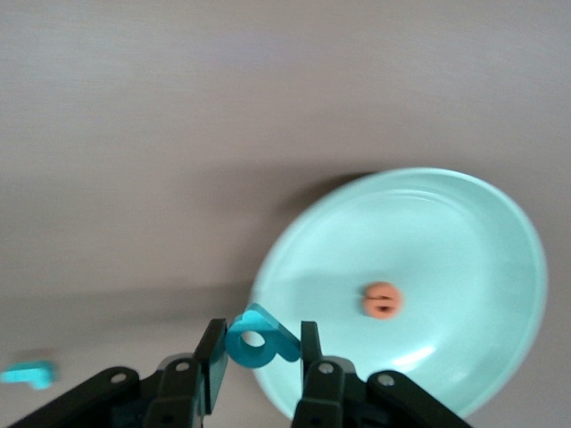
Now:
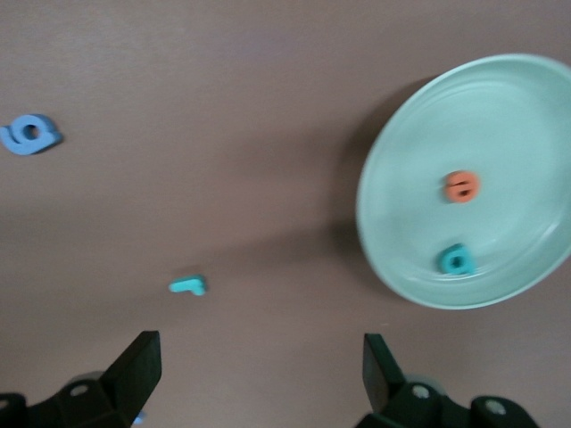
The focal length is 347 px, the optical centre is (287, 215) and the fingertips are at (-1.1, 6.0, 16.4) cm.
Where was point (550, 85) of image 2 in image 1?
[496, 217]
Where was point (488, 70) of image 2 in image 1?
[437, 182]
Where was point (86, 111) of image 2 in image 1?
out of view
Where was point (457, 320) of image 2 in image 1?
out of view
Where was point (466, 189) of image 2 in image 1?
[386, 305]
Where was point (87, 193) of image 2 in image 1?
out of view
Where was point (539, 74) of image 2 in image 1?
[489, 202]
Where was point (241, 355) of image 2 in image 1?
out of view
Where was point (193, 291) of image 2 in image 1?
[32, 383]
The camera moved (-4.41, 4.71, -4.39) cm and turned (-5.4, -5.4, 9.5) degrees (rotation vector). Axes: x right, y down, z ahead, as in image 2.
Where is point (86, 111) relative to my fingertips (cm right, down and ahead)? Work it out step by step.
In image 1: out of view, so can't triangulate
Depth by eye ≈ 24.3 cm
Right of the camera ≈ -14.3 cm
Down from the camera ≈ -7.4 cm
Offset = (right, down, depth) − fingertips = (-14.3, -7.4, 24.3) − (-1.1, 6.0, 16.4) = (-13.2, -13.4, 7.9) cm
Would closing now pinch that exact spot? no
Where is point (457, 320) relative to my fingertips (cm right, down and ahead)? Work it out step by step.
In image 1: out of view, so can't triangulate
Depth by eye ≈ 33.0 cm
Right of the camera ≈ 16.3 cm
Down from the camera ≈ 10.1 cm
Offset = (right, down, depth) − fingertips = (16.3, 10.1, 33.0) − (-1.1, 6.0, 16.4) = (17.4, 4.1, 16.6) cm
Would closing now pinch that exact spot? no
